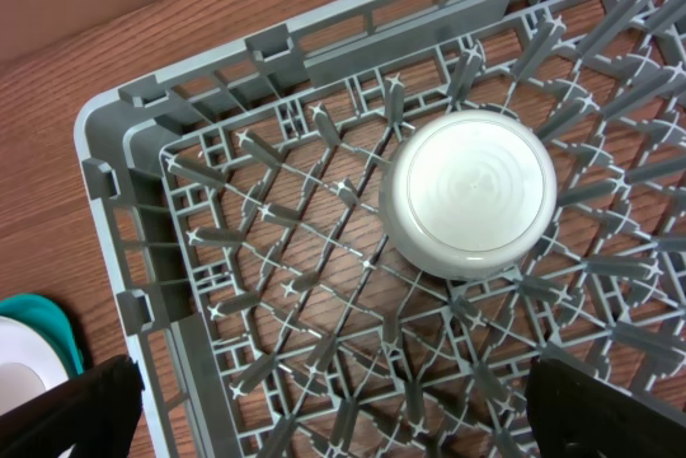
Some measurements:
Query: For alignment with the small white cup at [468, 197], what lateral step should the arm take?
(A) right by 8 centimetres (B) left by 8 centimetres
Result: A
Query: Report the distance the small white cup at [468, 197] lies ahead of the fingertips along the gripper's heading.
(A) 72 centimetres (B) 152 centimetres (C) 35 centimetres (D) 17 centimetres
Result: D
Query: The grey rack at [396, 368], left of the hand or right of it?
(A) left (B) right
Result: B
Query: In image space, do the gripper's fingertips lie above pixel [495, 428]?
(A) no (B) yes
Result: B
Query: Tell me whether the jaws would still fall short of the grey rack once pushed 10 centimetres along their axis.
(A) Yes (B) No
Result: A
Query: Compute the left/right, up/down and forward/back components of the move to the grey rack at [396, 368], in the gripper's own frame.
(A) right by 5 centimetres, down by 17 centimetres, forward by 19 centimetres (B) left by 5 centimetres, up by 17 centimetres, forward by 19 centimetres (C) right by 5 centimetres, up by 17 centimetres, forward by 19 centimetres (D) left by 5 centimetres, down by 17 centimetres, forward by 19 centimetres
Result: A
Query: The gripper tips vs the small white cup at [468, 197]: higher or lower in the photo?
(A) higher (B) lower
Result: B
